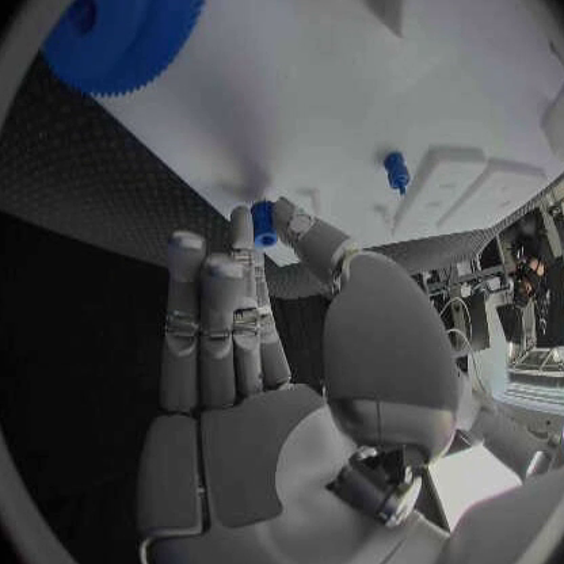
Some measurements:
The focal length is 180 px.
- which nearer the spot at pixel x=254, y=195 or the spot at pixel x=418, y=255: The spot at pixel x=254, y=195
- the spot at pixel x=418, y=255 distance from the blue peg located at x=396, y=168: 13 inches
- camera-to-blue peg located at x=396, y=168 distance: 4 inches
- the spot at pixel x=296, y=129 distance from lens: 3 inches
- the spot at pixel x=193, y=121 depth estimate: 3 inches
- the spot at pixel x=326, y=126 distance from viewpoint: 3 inches
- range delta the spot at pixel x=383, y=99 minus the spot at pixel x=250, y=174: -2 inches
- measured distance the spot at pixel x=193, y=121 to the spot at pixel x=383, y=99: 4 inches
